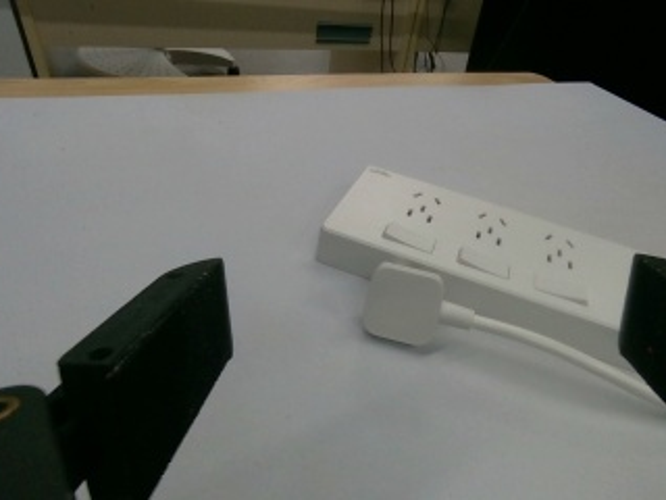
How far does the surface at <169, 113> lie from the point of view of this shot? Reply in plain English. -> 393 mm, roughly.
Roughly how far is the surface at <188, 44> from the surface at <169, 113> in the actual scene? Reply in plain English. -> It's about 1140 mm.
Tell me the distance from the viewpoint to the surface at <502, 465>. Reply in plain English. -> Its depth is about 180 mm.
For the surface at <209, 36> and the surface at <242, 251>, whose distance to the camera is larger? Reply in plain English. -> Farther: the surface at <209, 36>
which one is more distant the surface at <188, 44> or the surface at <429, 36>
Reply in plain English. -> The surface at <429, 36>, it's more distant.
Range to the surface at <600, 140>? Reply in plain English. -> 479 mm.
